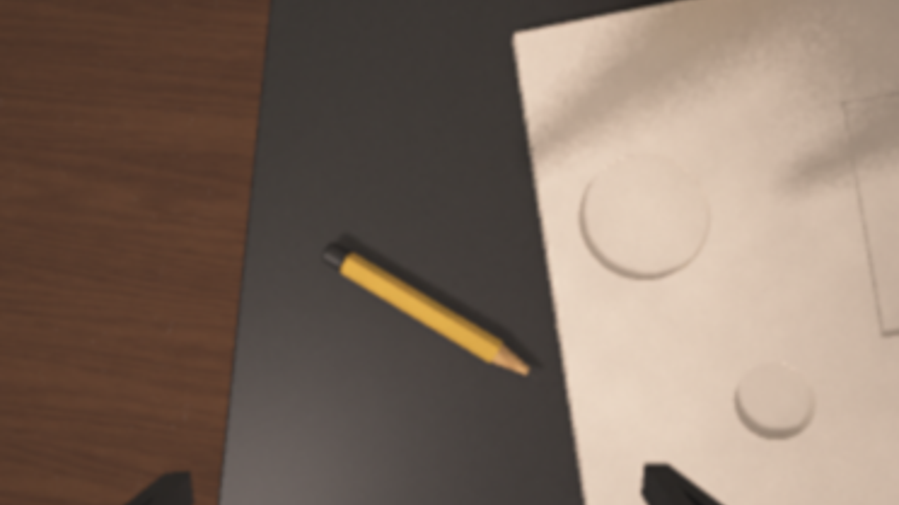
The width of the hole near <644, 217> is 4.4 cm.
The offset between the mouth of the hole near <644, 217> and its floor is 0.4 cm.
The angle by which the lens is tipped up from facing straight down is 4°.
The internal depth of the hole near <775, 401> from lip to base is 0.4 cm.
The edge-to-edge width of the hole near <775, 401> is 2.6 cm.
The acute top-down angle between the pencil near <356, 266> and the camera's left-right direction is 30°.
